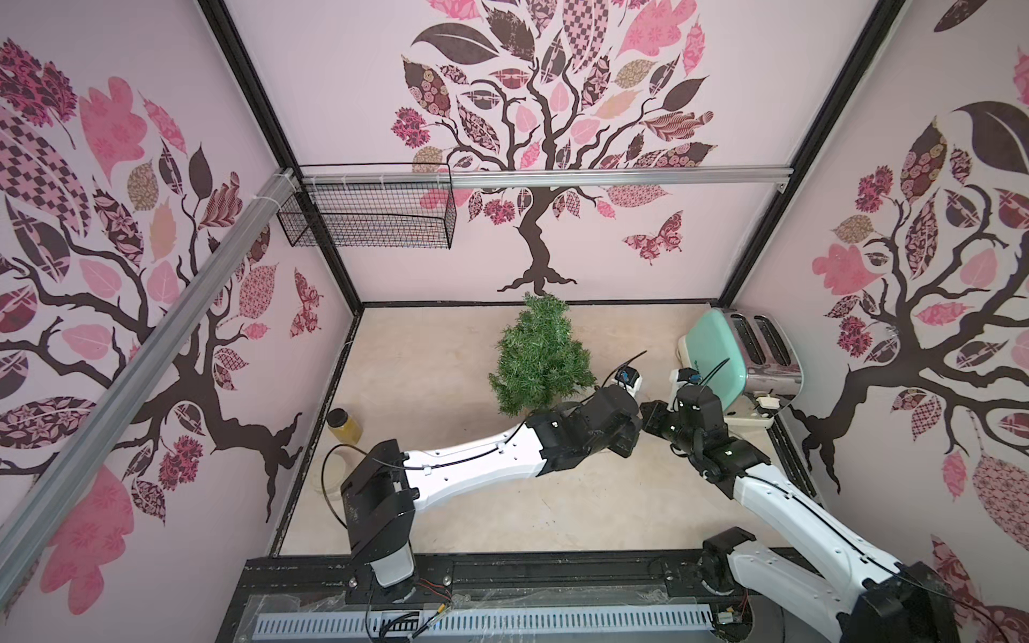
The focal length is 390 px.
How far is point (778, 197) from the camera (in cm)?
98.8
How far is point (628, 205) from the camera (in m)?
1.047
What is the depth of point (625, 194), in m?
1.020
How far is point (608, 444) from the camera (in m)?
0.625
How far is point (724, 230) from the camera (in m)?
1.117
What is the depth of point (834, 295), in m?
0.851
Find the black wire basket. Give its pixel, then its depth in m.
(429, 218), 0.839 m
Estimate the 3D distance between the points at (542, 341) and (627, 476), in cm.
40.0
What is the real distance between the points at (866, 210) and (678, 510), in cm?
71.9
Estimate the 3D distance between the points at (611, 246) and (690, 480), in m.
0.661
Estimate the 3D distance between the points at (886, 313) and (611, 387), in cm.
58.3
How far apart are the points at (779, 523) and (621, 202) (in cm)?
80.7
